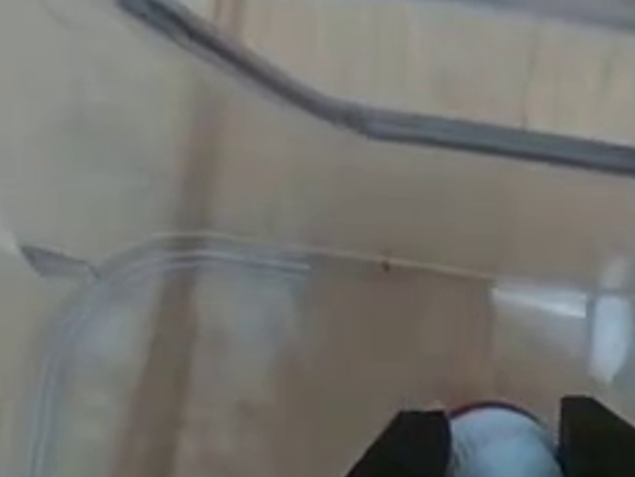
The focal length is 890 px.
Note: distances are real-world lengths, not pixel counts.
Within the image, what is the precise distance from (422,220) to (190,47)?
0.040 m

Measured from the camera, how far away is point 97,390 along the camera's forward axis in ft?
0.414

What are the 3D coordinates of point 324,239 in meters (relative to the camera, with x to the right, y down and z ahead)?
(0.001, 0.000, 0.124)

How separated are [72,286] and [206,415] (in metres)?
0.026

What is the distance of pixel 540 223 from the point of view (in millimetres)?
123

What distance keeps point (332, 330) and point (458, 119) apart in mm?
35

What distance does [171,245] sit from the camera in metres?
0.126

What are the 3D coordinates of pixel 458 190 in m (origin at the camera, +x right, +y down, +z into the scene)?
(0.020, -0.007, 0.124)

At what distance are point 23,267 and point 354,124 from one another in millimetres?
50

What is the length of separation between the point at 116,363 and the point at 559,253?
0.064 metres

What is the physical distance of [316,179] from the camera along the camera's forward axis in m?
0.125

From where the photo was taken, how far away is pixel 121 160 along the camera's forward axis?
0.415 ft

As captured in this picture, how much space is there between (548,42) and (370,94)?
26 millimetres

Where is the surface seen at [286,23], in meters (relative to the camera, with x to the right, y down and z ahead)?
(-0.004, -0.030, 0.126)

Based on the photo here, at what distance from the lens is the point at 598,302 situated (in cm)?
12.2

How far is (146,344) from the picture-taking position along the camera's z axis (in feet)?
0.412

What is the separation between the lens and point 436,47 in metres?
0.125

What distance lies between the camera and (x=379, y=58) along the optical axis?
125 mm
